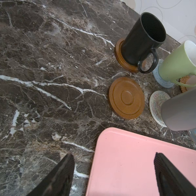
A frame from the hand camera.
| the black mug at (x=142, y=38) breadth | 3.8 inches |
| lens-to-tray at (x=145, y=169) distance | 10.4 inches |
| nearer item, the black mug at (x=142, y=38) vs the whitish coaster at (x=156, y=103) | The black mug |
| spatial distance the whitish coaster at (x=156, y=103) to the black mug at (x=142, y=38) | 6.9 inches |
